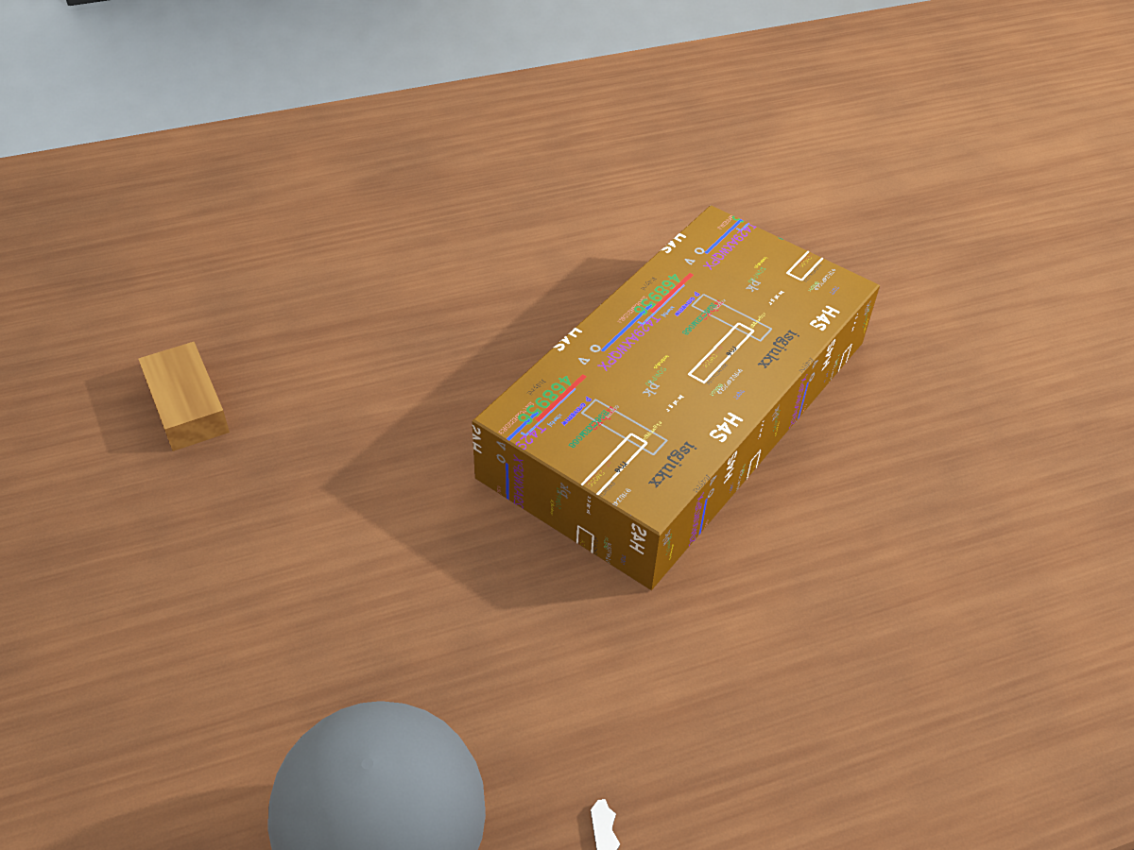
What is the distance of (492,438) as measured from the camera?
18.40 inches

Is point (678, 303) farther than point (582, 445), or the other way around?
point (678, 303)

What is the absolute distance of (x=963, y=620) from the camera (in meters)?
0.458

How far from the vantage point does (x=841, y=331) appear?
1.678 ft

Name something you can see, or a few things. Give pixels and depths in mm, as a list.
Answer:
- block (183,396): 505 mm

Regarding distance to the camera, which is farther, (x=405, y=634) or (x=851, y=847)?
(x=405, y=634)

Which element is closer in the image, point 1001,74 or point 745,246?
point 745,246

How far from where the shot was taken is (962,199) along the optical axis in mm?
632

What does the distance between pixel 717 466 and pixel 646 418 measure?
0.116ft

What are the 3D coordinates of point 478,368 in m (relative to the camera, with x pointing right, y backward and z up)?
(-0.040, -0.540, 0.026)

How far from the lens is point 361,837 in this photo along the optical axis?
0.334 m

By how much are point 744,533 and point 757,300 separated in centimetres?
10.6

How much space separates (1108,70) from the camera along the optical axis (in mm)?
719

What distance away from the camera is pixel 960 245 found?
60.7 centimetres

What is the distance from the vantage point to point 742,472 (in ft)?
1.604

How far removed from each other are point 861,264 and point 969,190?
9.3 cm

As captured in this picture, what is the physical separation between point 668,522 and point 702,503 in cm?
2.9

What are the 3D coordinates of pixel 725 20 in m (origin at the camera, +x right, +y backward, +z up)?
(0.315, -2.344, 0.805)
